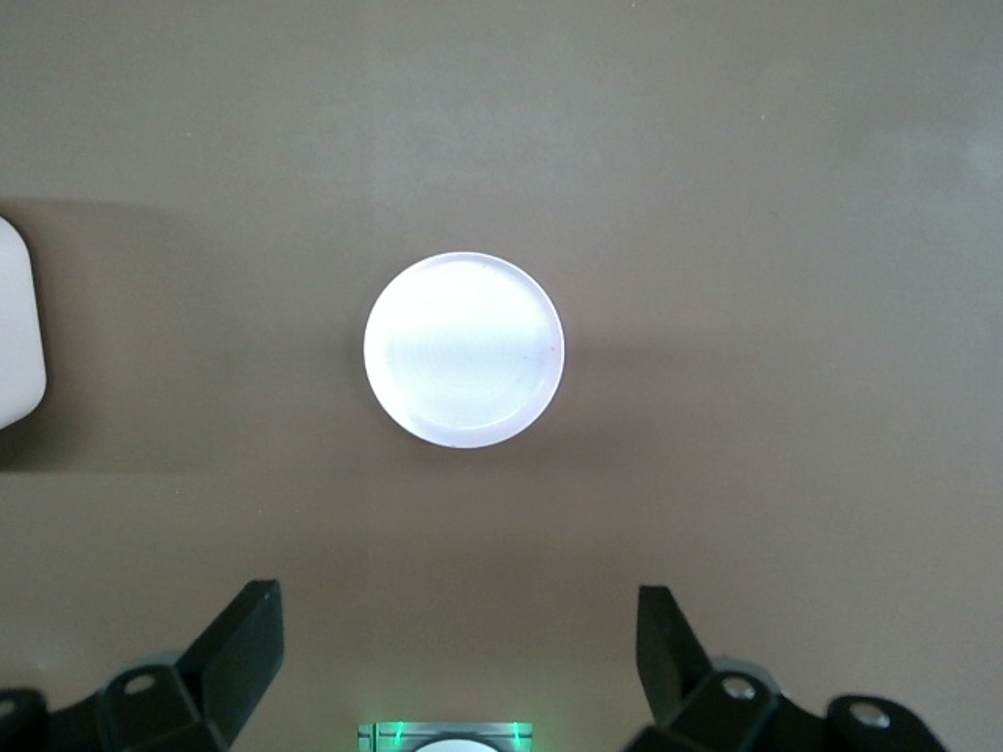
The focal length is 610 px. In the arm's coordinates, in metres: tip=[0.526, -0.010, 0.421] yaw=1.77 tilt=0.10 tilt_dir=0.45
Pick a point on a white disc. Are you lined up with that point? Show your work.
White disc: at (464, 337)
Spot straight below the gripper: (478, 349)
Error right in the picture ≈ -0.013 m
Error up in the picture ≈ 0.011 m
Picture right, in the arm's axes = (cos(yaw), sin(yaw)) = (cos(1.77), sin(1.77)) = (-0.198, 0.980)
Picture up, in the arm's axes = (-sin(yaw), cos(yaw)) = (-0.980, -0.198)
Move = error right × picture right + error up × picture up = -0.013 × (-0.198, 0.980) + 0.011 × (-0.980, -0.198) = (-0.008, -0.015) m
Target = tip + move = (0.526, -0.010) + (-0.008, -0.015) = (0.518, -0.025) m
Distance to move = √((-0.008)² + (-0.015)²) = 0.017 m
Lined up (within 0.02 m)? 0.017 < 0.02, so yes
